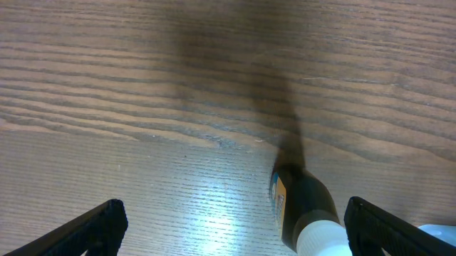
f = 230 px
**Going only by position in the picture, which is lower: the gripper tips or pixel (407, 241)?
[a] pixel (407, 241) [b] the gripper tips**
[a]

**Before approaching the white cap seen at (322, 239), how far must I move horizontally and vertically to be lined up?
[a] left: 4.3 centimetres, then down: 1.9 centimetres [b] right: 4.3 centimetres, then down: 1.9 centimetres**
[b]

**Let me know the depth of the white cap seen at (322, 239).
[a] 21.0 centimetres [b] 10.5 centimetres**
[b]

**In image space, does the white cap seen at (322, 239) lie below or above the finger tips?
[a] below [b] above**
[a]

